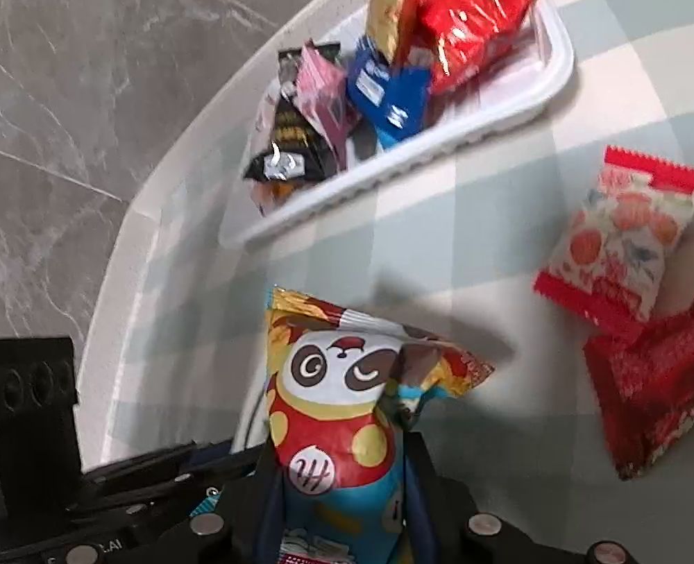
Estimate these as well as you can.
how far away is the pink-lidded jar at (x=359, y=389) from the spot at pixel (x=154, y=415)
no pink-lidded jar in this image

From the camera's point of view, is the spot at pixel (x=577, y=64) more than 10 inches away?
no

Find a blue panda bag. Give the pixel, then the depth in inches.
(x=342, y=411), 3.9 inches

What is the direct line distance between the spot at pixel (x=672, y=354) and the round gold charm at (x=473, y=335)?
not in frame

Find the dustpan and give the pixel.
dustpan not visible

